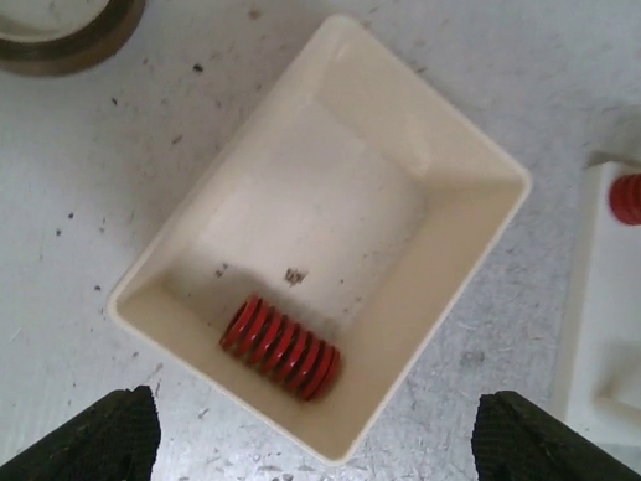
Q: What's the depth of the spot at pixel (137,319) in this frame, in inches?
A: 7.0 inches
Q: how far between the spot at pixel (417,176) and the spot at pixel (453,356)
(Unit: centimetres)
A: 10.4 centimetres
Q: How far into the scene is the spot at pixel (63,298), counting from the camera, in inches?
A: 9.0 inches
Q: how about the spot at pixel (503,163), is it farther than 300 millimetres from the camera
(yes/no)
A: no
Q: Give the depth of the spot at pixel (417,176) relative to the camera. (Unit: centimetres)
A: 25.8 centimetres
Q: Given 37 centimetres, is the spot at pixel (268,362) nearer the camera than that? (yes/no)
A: yes
